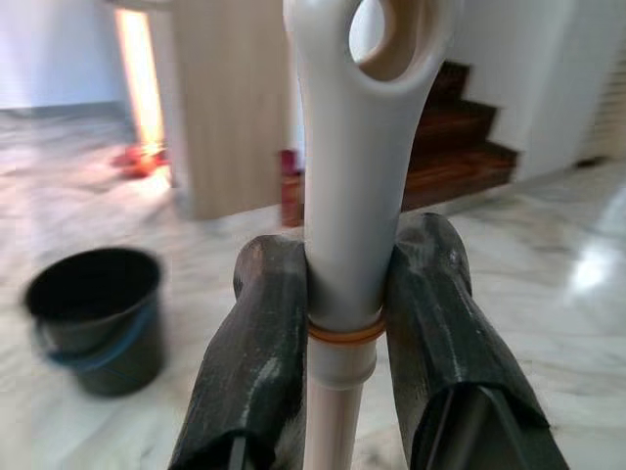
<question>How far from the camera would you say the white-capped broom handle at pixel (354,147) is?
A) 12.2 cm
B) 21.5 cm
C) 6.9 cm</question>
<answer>C</answer>
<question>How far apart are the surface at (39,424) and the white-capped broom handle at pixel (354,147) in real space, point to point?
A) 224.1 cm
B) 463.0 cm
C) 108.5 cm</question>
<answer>C</answer>
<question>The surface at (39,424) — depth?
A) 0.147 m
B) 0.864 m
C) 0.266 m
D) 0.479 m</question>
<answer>B</answer>
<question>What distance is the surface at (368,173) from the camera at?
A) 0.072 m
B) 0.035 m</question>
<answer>A</answer>
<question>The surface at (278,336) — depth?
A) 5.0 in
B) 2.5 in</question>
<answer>B</answer>
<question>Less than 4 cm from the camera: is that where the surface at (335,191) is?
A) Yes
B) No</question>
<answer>B</answer>
